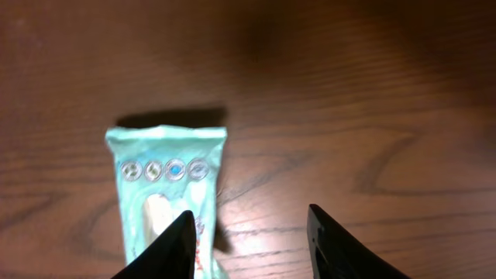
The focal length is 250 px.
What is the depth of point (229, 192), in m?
0.204
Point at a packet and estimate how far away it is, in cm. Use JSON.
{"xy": [167, 156], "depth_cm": 17.9}
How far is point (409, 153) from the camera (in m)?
0.203
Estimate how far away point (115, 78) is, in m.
0.187
